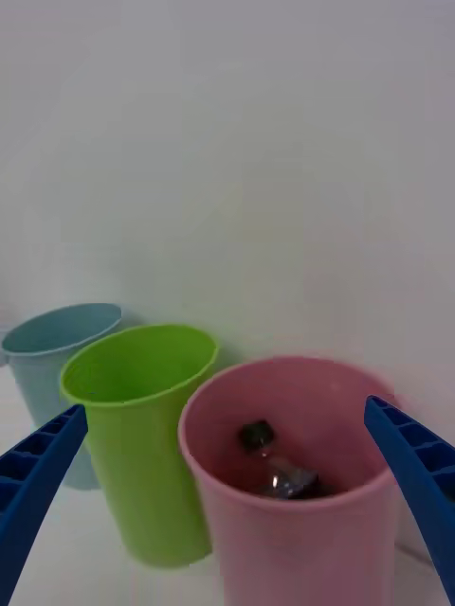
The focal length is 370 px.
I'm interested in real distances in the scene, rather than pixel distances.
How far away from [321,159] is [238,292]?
161 millimetres

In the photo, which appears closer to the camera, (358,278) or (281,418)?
(358,278)

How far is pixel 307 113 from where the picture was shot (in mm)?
290

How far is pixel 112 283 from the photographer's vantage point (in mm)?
559

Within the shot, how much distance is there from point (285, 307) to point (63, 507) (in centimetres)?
41.1

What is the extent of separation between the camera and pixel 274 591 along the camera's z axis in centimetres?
24.7

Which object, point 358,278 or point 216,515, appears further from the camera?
point 358,278

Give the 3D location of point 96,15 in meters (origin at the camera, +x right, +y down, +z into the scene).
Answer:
(-0.136, -0.310, 0.392)

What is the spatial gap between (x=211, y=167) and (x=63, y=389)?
0.26 metres

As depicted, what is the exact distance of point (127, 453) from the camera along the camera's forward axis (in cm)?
34.0

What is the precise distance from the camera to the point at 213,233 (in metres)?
0.40

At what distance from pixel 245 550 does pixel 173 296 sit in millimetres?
302

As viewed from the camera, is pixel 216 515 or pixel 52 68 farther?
pixel 52 68

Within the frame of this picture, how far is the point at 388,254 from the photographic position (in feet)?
0.95

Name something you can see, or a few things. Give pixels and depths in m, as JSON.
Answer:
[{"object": "pink bin", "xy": [294, 530], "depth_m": 0.212}, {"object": "PET bottle", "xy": [281, 473], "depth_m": 0.367}]

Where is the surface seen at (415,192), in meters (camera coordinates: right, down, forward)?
(0.137, -0.081, 0.263)

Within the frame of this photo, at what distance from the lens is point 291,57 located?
0.929 ft

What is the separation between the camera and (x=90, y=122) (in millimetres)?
460
